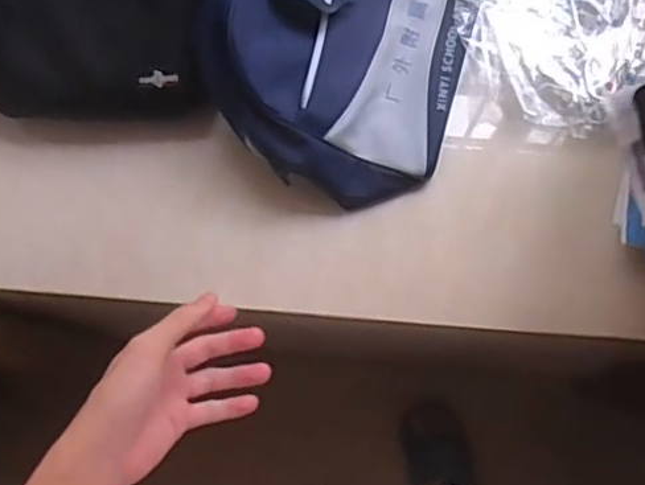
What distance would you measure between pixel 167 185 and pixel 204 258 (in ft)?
0.346

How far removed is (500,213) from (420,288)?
0.133m

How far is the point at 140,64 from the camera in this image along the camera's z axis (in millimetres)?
873

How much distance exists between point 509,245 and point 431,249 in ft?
0.315

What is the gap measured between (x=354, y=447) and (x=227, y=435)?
23.1 centimetres

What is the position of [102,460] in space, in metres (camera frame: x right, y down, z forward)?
(-0.136, 0.136, 0.485)

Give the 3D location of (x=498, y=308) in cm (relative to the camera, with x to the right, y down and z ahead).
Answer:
(21.6, 8.0, 92.3)

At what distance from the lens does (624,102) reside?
58.2 centimetres

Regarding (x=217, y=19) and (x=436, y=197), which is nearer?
(x=217, y=19)

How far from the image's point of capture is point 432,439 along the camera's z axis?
1.236m

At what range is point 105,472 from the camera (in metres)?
0.487

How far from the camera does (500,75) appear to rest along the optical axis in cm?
90.4

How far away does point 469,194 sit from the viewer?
918 millimetres

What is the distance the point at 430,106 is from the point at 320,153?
0.507 feet

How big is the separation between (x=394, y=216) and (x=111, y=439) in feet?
1.631

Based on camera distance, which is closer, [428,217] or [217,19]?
[217,19]

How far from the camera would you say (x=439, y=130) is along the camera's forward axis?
2.986 ft

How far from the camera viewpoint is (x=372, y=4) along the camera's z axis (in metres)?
0.904

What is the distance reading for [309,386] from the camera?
55.59 inches

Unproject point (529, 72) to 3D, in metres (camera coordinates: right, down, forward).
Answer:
(0.247, -0.203, 0.896)
